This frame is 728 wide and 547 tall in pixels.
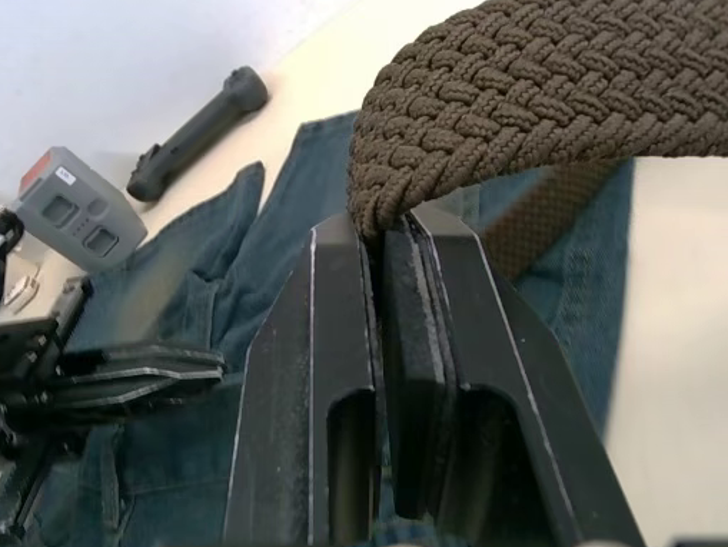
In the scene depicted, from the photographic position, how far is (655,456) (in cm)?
18.7

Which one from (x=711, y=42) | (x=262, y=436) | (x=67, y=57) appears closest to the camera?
(x=262, y=436)

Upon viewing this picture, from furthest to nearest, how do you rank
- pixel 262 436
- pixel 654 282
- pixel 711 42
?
1. pixel 654 282
2. pixel 711 42
3. pixel 262 436

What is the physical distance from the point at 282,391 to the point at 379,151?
4.1 cm

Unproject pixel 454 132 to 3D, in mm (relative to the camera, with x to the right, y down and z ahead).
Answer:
(13, -20, 79)

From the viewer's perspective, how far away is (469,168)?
7.7 cm

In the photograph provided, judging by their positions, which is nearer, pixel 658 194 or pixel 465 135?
pixel 465 135

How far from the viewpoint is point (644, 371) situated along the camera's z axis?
20.4 cm

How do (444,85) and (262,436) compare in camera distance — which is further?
(444,85)

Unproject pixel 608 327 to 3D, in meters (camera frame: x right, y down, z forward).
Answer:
(0.091, 0.020, 0.213)

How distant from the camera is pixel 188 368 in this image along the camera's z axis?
246 mm

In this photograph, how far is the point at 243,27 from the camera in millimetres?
697

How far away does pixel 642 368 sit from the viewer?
205 millimetres

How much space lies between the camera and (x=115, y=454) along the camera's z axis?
34.0 centimetres

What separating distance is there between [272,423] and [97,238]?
24.45 inches

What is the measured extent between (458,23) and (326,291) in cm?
4.8

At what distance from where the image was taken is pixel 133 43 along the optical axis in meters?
0.694

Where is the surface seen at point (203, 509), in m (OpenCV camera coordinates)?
(-0.082, 0.120, 0.288)

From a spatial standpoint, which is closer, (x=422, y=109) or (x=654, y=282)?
(x=422, y=109)

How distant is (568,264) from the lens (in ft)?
0.778

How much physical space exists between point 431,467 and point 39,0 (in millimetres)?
796

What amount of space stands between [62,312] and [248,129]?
16.16 inches

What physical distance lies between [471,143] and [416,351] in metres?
0.032
